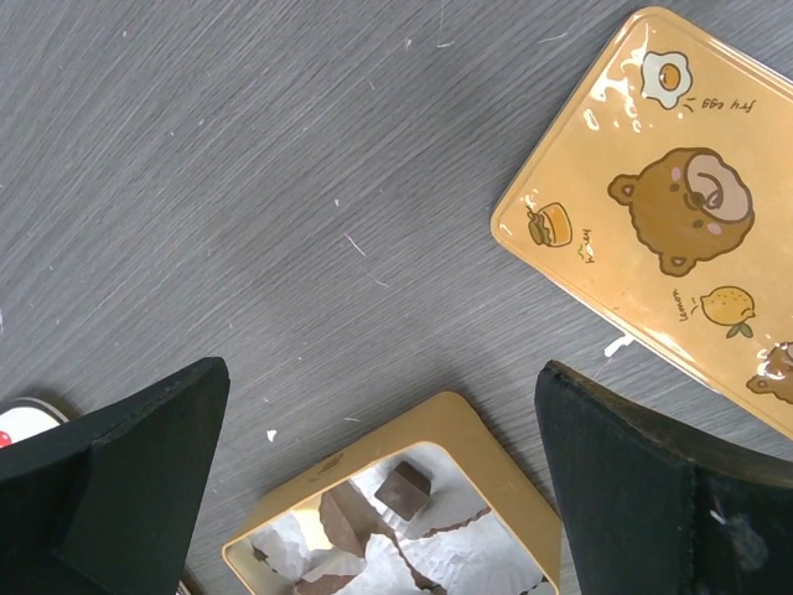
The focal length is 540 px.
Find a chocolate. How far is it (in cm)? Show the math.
Pixel: (403, 492)
Edges: (391, 510), (420, 473)
Apparent span = sqrt((420 - 391)^2 + (510 - 473)^2) = 47 px
Physical span ≈ 2.9 cm
Depth = focal length * physical span / apparent span = 540 * 2.9 / 47 = 33.3 cm
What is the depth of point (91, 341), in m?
0.392
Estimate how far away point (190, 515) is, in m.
0.124
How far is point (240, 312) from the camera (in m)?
0.340
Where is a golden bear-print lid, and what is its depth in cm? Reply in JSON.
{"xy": [709, 203], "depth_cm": 22.5}
